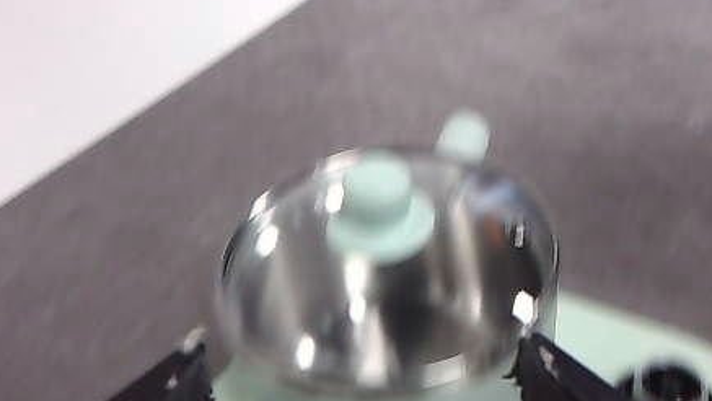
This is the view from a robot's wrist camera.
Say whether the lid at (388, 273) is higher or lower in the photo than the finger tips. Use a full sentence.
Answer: The lid at (388, 273) is higher in the photo.
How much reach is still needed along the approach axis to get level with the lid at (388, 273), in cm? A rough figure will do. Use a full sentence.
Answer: The gripper's remaining advance to be level with the lid at (388, 273) is 19 cm.
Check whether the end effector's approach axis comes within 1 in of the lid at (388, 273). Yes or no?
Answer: no
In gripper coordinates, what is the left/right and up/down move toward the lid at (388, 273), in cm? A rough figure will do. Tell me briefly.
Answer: Move 1 cm right and 8 cm down.
